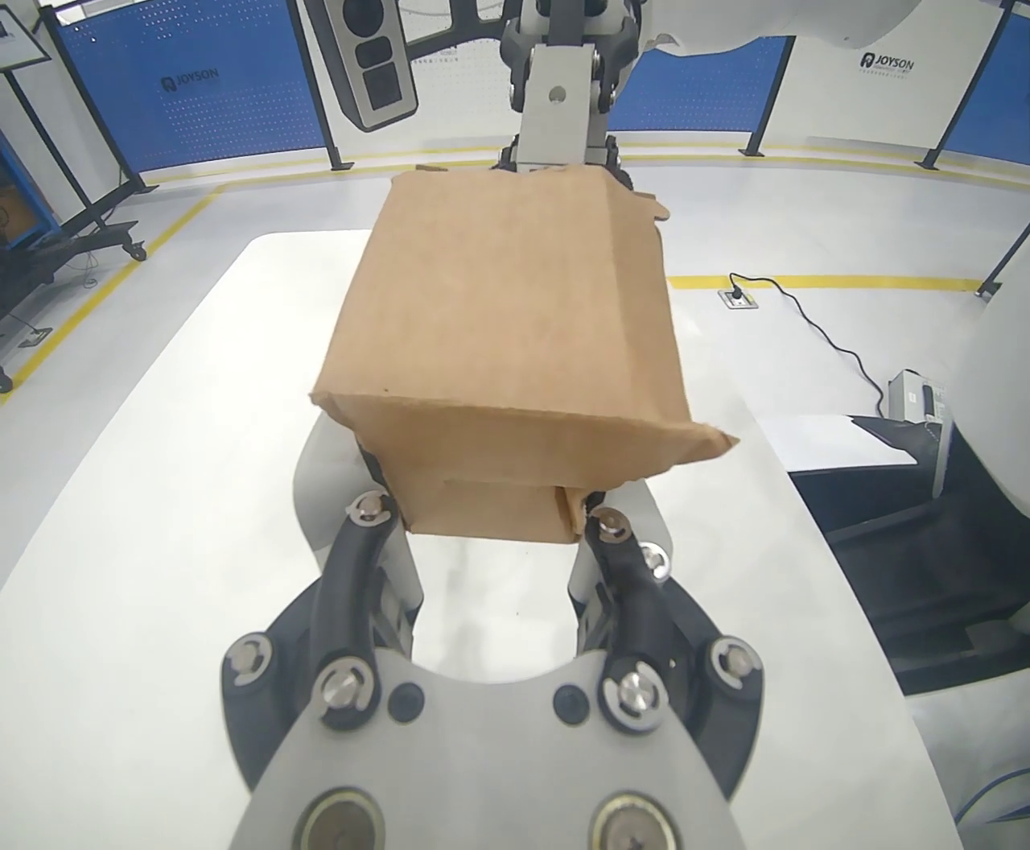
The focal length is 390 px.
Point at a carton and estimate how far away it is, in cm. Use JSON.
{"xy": [499, 322], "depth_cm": 7.8}
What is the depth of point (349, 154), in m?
2.608
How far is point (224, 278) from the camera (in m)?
0.506
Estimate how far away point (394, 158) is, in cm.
261.1
